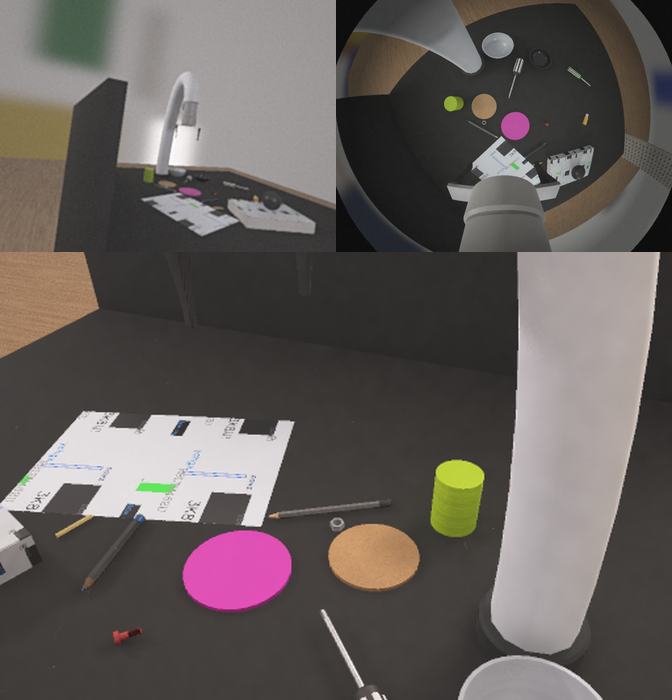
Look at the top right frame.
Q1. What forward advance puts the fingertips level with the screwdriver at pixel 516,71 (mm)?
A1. 224mm

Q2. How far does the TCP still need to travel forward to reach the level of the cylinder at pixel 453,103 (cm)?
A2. 18cm

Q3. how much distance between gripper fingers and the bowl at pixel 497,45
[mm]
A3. 389mm

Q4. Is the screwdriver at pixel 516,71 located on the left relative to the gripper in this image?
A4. no

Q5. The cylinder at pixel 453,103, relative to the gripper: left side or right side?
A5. left

